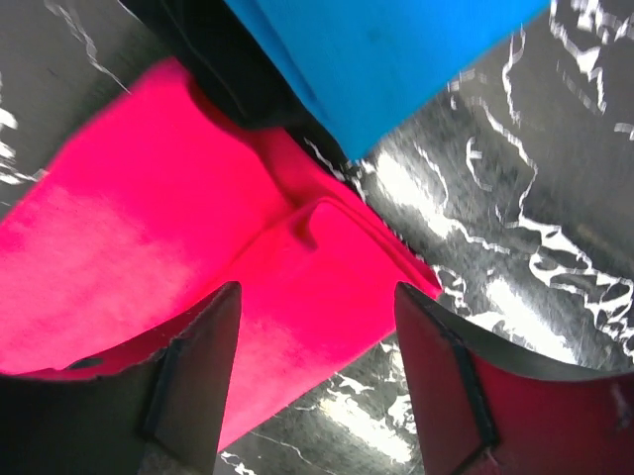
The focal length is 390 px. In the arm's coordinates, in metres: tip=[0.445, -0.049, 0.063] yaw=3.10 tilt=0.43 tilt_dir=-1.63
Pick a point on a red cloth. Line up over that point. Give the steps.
Red cloth: at (165, 203)
Spot straight below the gripper: (316, 247)
Offset right in the image: about -0.070 m
Offset up in the image: about 0.022 m
Image right, in the arm's axes = (cos(yaw), sin(yaw)) = (cos(3.10), sin(3.10)) = (-0.999, 0.042)
Image up, in the arm's axes = (-sin(yaw), cos(yaw)) = (-0.042, -0.999)
Move = offset right * image right + offset up * image up = -0.070 * (-0.999, 0.042) + 0.022 * (-0.042, -0.999) = (0.069, -0.025) m
Target = tip + move = (0.445, -0.049) + (0.069, -0.025) = (0.514, -0.074) m
Distance to move = sqrt(0.069^2 + (-0.025)^2) = 0.073 m
Already lined up (within 0.02 m)? 0.073 >= 0.02, so no
